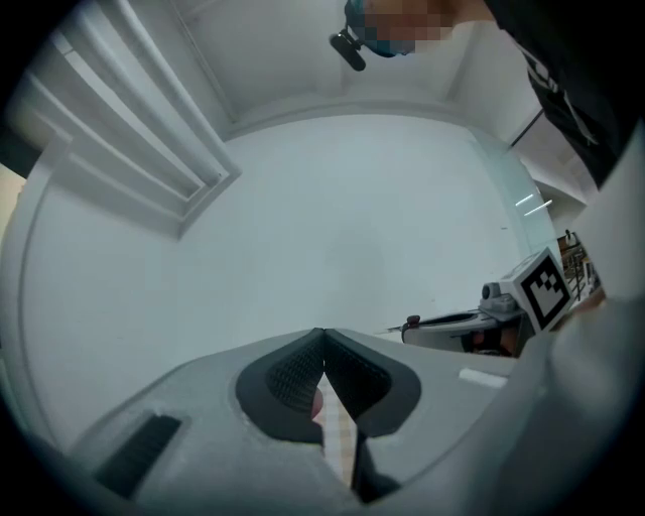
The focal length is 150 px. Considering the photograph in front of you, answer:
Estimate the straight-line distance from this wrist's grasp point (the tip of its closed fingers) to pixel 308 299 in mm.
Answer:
610

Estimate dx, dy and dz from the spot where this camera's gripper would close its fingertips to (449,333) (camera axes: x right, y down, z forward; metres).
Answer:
(0.116, 0.022, 0.005)

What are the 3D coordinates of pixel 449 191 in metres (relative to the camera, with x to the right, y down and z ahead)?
(0.802, -0.409, 0.763)

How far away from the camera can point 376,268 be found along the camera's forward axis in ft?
2.305

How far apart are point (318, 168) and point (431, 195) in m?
0.708

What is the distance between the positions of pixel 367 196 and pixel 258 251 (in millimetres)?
666

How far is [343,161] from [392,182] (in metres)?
0.333

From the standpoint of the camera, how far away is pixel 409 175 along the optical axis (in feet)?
2.648

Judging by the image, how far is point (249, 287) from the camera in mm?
733

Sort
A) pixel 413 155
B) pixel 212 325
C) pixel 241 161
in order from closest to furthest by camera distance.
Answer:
pixel 212 325 < pixel 413 155 < pixel 241 161

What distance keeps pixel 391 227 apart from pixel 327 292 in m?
0.467

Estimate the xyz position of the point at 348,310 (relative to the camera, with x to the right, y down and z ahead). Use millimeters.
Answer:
(111, 251, 668)

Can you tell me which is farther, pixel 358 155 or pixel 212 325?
pixel 358 155

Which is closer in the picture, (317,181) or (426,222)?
(426,222)

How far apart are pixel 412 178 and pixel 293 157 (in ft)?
2.555

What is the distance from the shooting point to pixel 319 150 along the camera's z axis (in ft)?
2.966

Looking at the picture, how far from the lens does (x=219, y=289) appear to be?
29.31 inches

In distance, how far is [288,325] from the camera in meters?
0.675

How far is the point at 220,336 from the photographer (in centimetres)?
68.1

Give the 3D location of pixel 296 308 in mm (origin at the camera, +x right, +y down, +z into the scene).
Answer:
(-128, 250, 690)

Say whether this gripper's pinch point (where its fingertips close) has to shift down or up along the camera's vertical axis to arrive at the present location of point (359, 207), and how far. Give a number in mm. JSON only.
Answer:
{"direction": "up", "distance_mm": 317}

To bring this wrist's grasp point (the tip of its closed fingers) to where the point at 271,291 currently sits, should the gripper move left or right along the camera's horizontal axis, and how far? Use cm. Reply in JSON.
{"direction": "left", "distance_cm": 26.7}

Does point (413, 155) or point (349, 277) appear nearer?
point (349, 277)

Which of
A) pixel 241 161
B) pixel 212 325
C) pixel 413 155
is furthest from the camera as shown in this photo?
pixel 241 161

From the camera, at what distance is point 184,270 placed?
2.605 ft

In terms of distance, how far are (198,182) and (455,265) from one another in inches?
71.57

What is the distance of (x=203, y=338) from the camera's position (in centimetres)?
68.3
